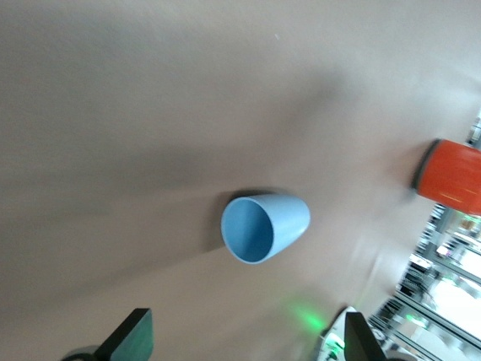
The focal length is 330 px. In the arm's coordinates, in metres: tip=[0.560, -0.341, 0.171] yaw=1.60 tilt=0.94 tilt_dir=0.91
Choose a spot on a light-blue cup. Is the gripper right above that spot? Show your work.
Light-blue cup: at (262, 225)
Spot straight below the gripper: (95, 196)
Gap right in the picture ≈ 0.171 m
Gap up in the picture ≈ -0.126 m
Picture right, in the arm's axes = (cos(yaw), sin(yaw)) = (cos(1.60), sin(1.60)) = (-0.029, 1.000)
Picture up, in the arm's axes = (-sin(yaw), cos(yaw)) = (-1.000, -0.029)
Move = gap right × picture right + gap up × picture up = 0.171 × (-0.029, 1.000) + (-0.126) × (-1.000, -0.029) = (0.121, 0.175) m
Target = tip + move = (0.560, -0.341) + (0.121, 0.175) = (0.681, -0.166) m
Distance to move = √(0.121² + 0.175²) = 0.213 m
Lined up (within 0.02 m)? 0.213 ≥ 0.02, so no
